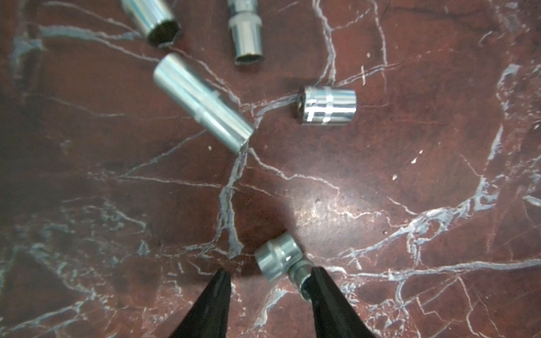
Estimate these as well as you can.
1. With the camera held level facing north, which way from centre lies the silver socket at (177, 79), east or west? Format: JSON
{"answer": "west"}
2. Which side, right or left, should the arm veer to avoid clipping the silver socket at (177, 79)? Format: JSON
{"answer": "right"}
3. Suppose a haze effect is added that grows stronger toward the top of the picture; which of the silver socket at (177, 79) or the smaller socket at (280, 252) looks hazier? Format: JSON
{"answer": "the silver socket"}
